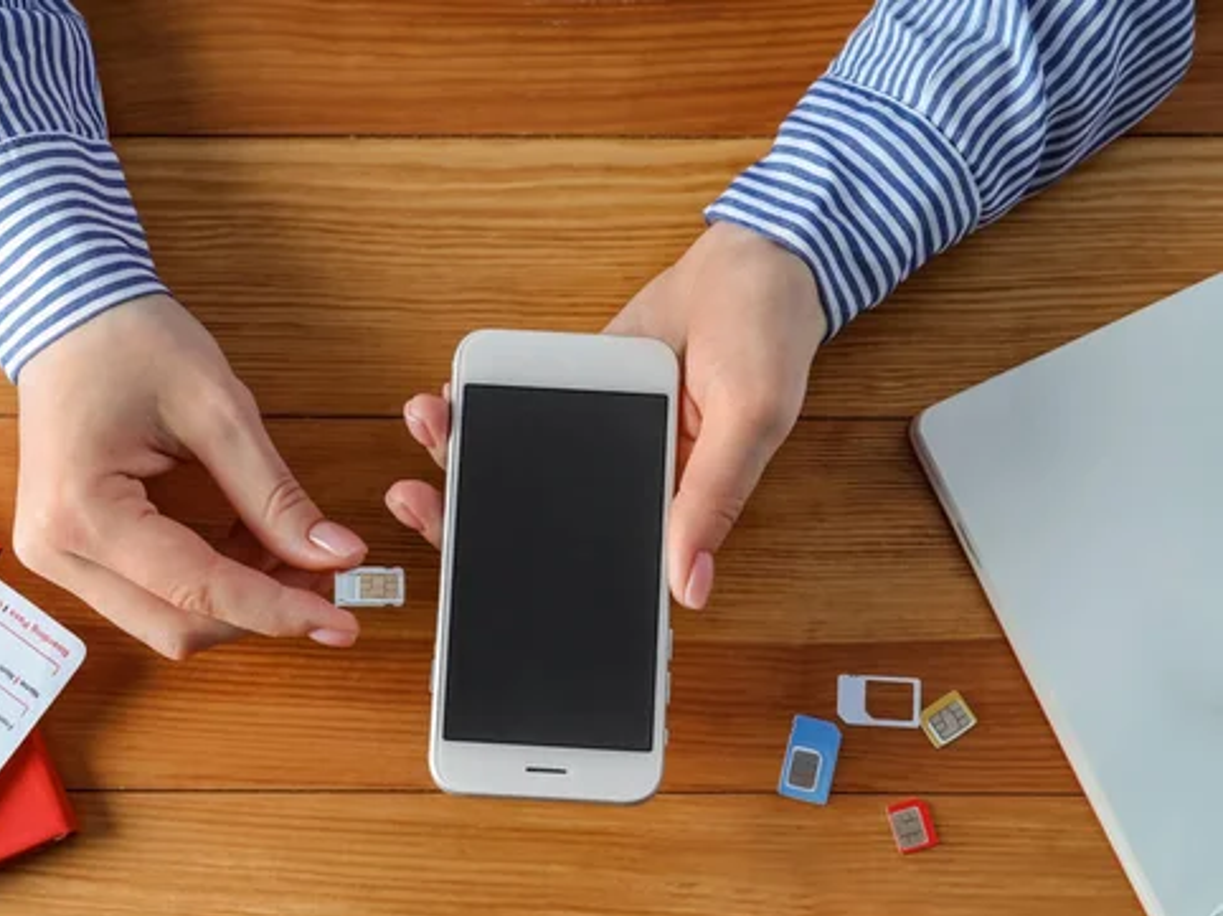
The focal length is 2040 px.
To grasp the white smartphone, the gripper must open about 6.5cm.
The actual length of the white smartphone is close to 13.7cm.
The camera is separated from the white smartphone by 60.3cm.
